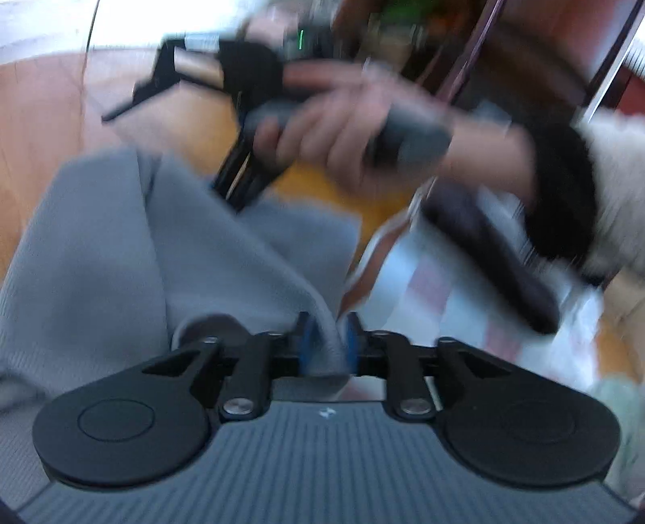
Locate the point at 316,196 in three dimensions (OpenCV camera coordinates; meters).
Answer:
(-0.012, -0.087, 0.424)

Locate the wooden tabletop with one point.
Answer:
(40, 133)

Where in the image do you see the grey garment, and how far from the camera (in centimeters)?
(120,258), 16.1 centimeters

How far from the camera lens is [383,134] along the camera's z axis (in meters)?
0.155

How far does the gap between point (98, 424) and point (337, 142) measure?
0.555 ft

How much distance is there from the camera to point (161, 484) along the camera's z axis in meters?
0.039

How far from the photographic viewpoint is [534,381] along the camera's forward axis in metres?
0.063

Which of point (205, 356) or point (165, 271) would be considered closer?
point (205, 356)

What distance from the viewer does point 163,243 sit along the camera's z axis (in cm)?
18.1

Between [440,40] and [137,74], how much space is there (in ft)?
3.142

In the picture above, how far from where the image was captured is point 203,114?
1.576ft

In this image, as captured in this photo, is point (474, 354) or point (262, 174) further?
point (262, 174)

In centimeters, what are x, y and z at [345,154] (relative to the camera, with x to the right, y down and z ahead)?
(1.2, -5.8, 16.5)

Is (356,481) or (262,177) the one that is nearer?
(356,481)

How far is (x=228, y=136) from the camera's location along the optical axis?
0.451 metres

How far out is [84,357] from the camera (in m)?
0.126

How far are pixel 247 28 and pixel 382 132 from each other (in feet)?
4.265

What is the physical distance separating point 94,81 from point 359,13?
0.889 metres

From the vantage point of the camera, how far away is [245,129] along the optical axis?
7.53 inches
